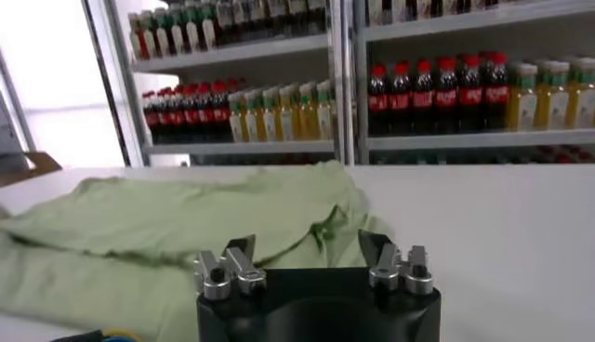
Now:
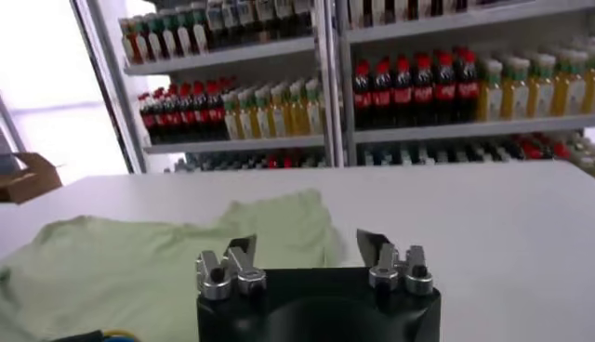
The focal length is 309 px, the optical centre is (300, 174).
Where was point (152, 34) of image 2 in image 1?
[160, 29]
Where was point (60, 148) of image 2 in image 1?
[69, 148]
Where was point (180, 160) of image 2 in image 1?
[183, 163]
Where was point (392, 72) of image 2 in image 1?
[412, 74]
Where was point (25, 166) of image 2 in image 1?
[34, 166]
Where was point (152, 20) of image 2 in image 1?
[161, 15]
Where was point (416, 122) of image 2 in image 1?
[436, 129]
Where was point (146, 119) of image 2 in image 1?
[149, 117]
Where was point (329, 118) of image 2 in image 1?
[341, 121]
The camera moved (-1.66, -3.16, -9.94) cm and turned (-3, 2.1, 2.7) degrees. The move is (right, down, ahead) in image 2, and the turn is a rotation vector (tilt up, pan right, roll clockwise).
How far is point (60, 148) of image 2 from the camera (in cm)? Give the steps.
Same point in image 1: (69, 148)
Lens distortion: small
Corrected for the turn = (69, 148) rotated by (3, -2.1, -2.7) degrees = (48, 142)
Shift in x = 48 − 60 = -12 px
Pixels from centre = 48 − 300 = -252 px
Depth = (focal length × move right − pixels from centre × move ahead) ÷ shift = (309 × (-1.66) − (-252) × (-9.94)) ÷ (-12) = (-512.94 − 2504.88) ÷ (-12) = -3017.82 ÷ (-12) = 251.5 cm
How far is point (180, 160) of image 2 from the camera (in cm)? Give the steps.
Same point in image 1: (183, 163)
Lens distortion: small
Corrected for the turn = (183, 163) rotated by (3, -2.1, -2.7) degrees = (169, 152)
Shift in x = 169 − 180 = -11 px
Pixels from centre = 169 − 300 = -131 px
Depth = (focal length × move right − pixels from centre × move ahead) ÷ shift = (309 × (-1.66) − (-131) × (-9.94)) ÷ (-11) = (-512.94 − 1302.14) ÷ (-11) = -1815.08 ÷ (-11) = 165.0 cm
